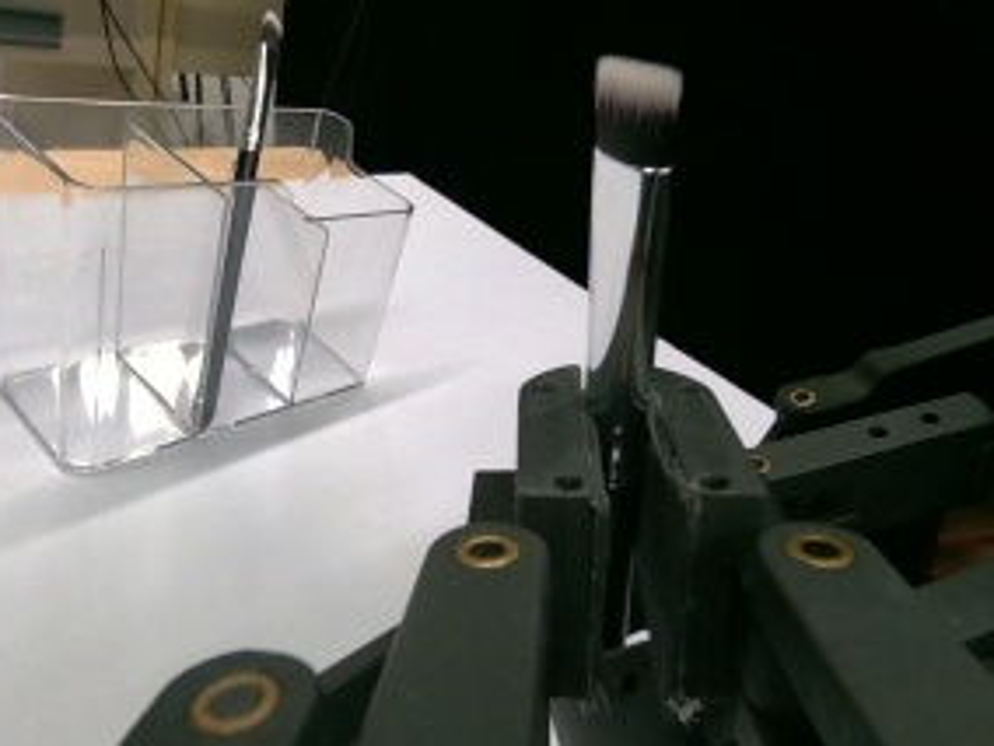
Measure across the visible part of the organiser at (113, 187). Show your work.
Physical span ≈ 11.7 cm
Edge pixels: (197, 106), (197, 436)
Span in the image = 436 - 106 = 330 px
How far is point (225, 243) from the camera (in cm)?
23.3
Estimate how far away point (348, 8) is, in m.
1.188
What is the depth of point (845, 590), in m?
0.064
